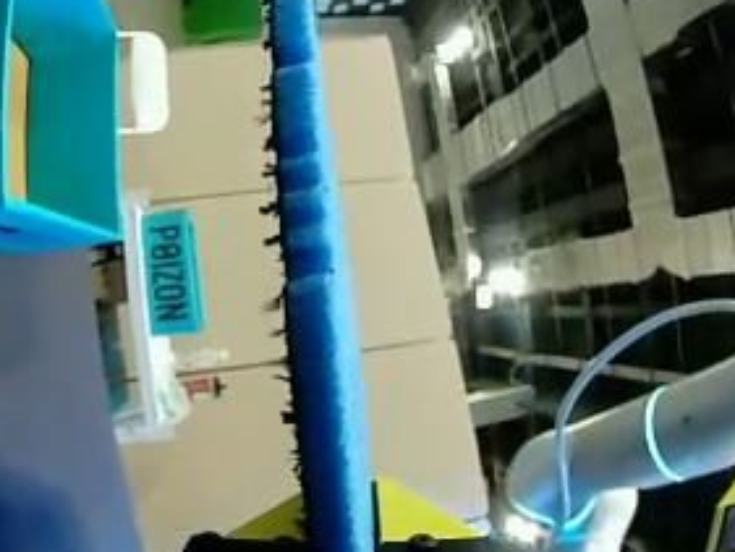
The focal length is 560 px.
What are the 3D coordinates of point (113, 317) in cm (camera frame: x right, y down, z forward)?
(-88.3, 14.8, 178.4)

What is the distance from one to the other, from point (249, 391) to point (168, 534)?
0.697 meters

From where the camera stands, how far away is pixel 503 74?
21.919 feet

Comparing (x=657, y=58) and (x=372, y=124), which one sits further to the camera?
(x=657, y=58)

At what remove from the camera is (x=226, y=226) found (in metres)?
2.374

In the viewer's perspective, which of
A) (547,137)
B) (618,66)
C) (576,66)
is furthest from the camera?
(547,137)

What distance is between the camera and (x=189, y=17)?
5.295 meters

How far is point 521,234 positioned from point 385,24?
12.713 feet

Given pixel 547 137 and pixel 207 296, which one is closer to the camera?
pixel 207 296

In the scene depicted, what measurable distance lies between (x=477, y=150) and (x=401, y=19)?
2551 millimetres

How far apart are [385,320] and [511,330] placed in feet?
16.827

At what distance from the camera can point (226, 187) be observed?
242.3cm

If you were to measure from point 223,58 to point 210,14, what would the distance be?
3.457 meters

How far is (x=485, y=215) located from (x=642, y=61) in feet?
11.291

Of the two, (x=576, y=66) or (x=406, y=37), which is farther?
(x=406, y=37)

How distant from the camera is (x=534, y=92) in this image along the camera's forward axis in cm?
609.7

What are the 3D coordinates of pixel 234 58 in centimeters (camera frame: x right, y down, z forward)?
(-65.6, -107.1, 253.0)

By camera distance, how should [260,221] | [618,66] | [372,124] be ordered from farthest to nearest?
[618,66], [372,124], [260,221]

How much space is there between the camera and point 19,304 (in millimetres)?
592

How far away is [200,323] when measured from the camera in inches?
69.56

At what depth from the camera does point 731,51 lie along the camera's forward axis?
11.976ft

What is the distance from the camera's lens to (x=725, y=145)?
392.4cm

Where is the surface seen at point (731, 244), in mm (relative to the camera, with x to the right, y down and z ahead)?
(3078, -256, 3954)
